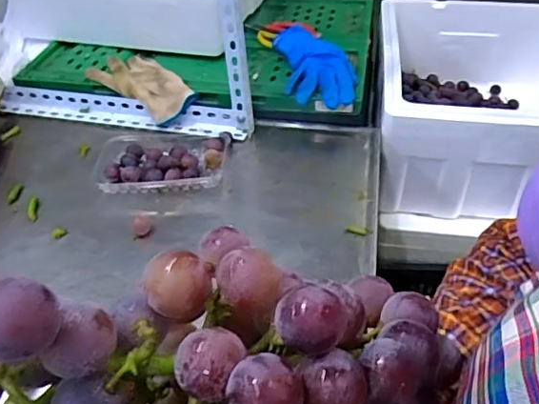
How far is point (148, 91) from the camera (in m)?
0.86
